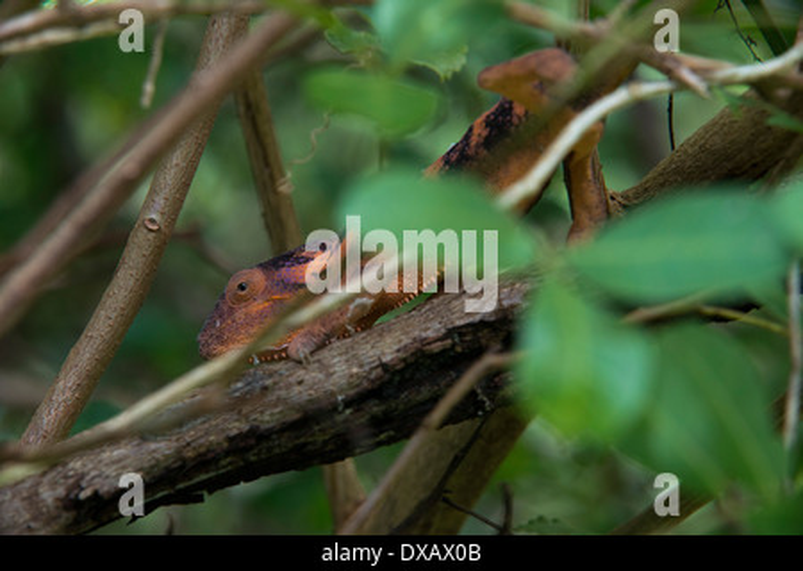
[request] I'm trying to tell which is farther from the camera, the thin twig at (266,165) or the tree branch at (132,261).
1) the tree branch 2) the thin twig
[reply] 2)
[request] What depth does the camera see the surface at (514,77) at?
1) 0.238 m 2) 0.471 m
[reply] 2)
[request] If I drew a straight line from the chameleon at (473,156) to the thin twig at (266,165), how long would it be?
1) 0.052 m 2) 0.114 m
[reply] 2)
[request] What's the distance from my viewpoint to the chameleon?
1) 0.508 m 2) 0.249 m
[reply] 1)
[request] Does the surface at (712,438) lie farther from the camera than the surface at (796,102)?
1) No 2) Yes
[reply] 1)
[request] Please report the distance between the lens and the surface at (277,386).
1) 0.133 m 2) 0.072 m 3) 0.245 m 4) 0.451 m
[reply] 4)
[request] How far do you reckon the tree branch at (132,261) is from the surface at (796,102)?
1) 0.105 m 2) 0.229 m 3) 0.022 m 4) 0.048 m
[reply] 2)
